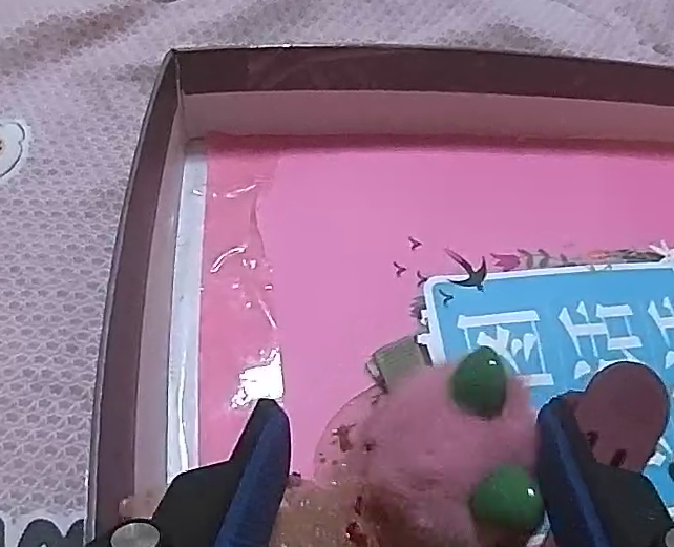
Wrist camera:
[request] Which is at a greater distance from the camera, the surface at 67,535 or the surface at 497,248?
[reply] the surface at 497,248
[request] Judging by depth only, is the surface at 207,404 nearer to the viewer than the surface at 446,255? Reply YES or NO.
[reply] YES
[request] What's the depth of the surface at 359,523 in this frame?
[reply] about 12.3 cm
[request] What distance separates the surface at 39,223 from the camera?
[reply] about 19.3 cm
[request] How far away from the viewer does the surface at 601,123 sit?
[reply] about 23.0 cm
